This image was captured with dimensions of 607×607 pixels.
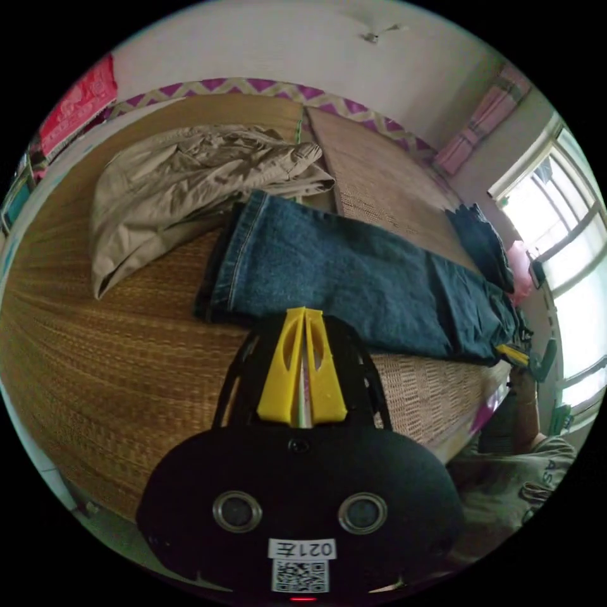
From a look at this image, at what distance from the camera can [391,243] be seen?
28.0cm

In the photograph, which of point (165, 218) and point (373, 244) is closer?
point (165, 218)

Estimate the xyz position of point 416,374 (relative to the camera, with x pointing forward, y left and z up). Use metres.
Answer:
(0.234, -0.169, -0.101)

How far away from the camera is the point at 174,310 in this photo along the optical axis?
0.496ft

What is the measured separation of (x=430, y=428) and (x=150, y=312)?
1.358 feet

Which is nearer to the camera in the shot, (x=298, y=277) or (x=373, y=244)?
(x=298, y=277)

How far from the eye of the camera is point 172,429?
113 millimetres

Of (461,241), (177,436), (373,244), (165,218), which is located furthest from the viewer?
(461,241)

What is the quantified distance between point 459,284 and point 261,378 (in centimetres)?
48.8

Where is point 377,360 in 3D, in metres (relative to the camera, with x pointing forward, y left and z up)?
(0.213, -0.091, -0.066)

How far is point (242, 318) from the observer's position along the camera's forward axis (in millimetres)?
164

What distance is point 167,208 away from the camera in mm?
140

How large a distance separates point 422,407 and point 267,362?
0.891ft

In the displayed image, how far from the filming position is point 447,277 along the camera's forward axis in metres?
0.33

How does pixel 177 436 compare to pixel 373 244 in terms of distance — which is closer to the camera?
pixel 177 436

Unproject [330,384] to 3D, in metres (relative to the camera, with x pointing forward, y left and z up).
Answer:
(0.073, -0.010, -0.032)

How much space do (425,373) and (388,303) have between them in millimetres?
136

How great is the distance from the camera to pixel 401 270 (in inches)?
10.86

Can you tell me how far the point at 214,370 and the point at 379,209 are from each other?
42.6 centimetres

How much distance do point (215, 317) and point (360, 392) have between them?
0.14 meters

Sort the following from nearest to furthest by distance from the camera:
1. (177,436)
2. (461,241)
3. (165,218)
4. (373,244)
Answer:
(177,436) → (165,218) → (373,244) → (461,241)

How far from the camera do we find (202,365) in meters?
0.14

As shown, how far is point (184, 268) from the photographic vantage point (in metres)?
0.17
